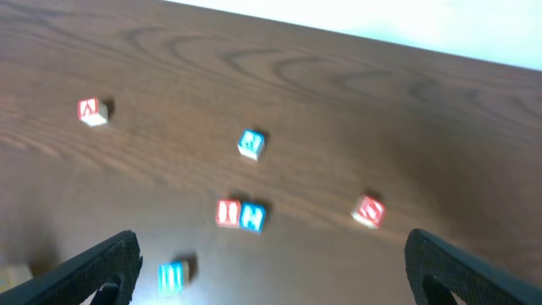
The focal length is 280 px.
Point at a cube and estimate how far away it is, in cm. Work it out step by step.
Location: (91, 107)
Opposite edges: (90, 99), (95, 126)
Size in the image = √((95 - 90)² + (126 - 99)²) = 27 px
Real size ≈ 4.3 cm
Distance = focal length × real size / size in the image = 280 × 4.3 / 27 = 44.6 cm
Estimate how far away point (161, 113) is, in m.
0.46
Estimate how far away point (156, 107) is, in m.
0.46
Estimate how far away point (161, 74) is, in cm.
48.5
